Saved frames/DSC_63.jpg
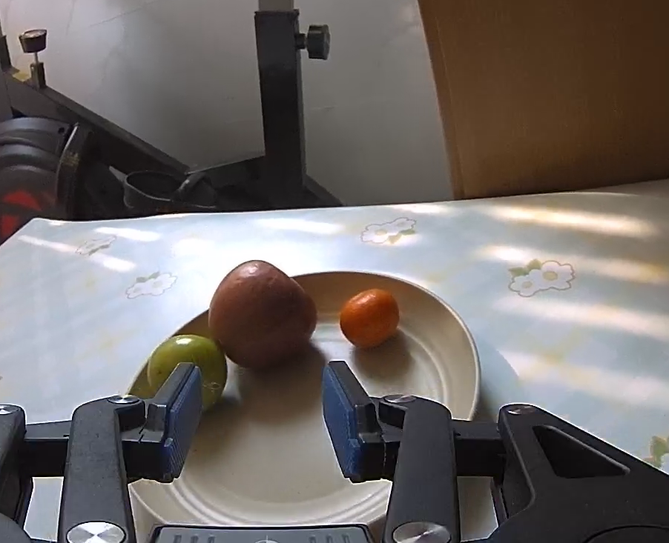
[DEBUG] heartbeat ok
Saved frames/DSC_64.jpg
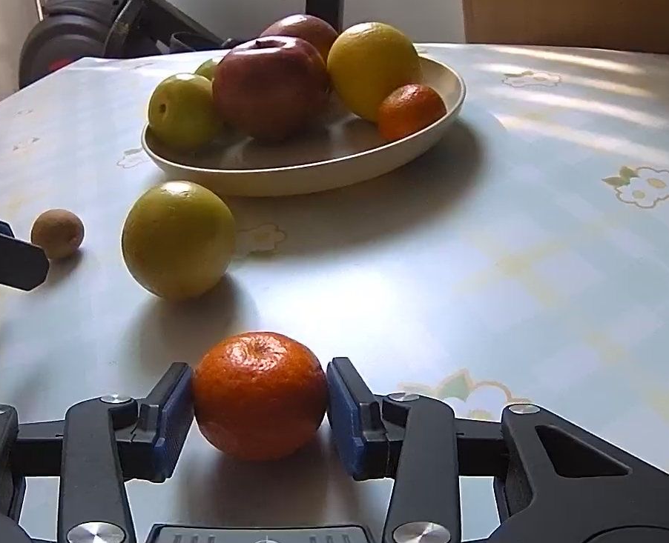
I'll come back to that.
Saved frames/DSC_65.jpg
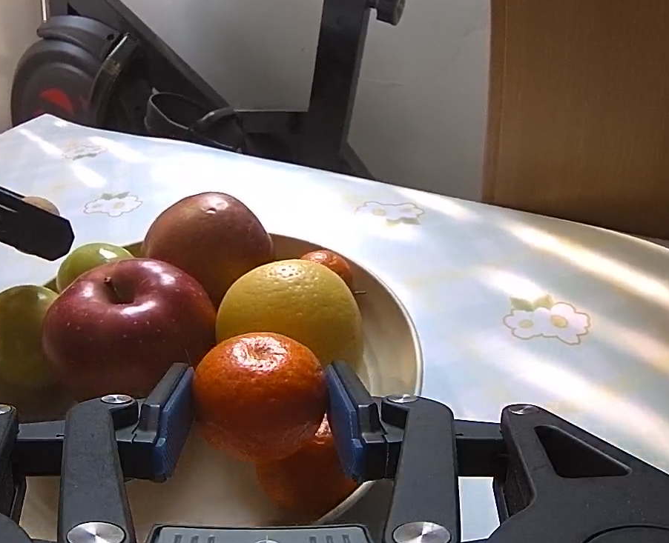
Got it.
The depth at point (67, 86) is 94.5 cm.
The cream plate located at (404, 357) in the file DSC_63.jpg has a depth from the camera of 30.8 cm.
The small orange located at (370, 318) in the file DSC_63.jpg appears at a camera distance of 31.0 cm.
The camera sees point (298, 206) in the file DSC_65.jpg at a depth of 37.3 cm.
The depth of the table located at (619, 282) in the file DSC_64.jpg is 19.7 cm.
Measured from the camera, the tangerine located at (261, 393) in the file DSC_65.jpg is 12.5 cm away.
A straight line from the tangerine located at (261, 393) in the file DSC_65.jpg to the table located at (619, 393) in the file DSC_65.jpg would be 17.7 cm long.
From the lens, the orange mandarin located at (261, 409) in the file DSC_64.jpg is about 12.4 cm away.
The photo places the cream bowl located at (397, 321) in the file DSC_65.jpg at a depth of 23.5 cm.
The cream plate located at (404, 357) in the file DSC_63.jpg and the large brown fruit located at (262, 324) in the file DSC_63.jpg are 8.2 cm apart.
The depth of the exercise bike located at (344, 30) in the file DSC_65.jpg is 70.0 cm.
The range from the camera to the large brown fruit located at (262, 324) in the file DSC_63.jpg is 30.1 cm.
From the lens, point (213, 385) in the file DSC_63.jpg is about 29.3 cm away.
